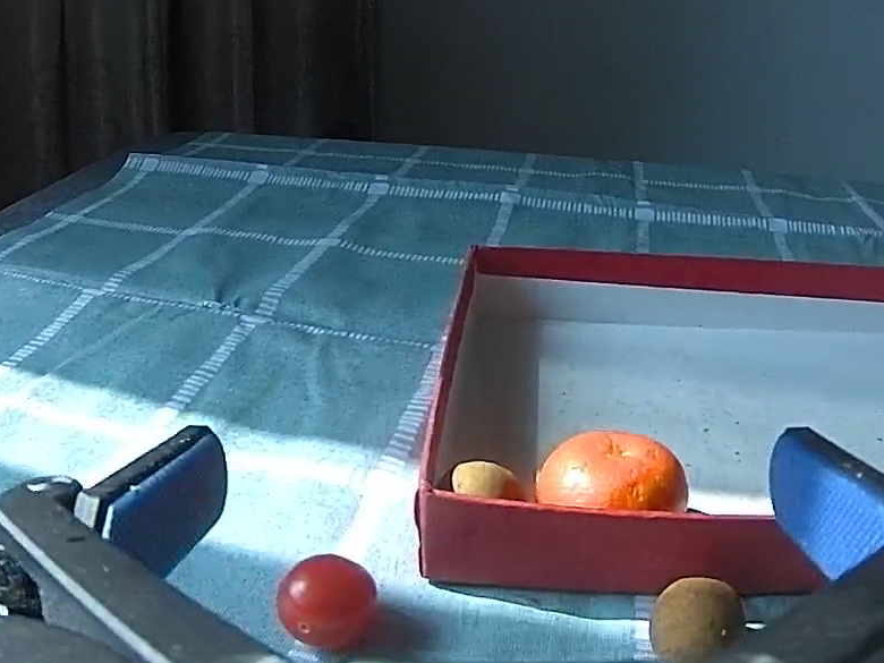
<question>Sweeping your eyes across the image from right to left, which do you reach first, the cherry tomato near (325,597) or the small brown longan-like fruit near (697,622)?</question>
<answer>The small brown longan-like fruit.</answer>
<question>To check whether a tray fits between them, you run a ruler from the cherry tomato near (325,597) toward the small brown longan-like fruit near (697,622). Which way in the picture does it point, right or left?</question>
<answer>Right.</answer>
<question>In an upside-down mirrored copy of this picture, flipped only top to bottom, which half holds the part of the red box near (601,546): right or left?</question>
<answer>Right.</answer>
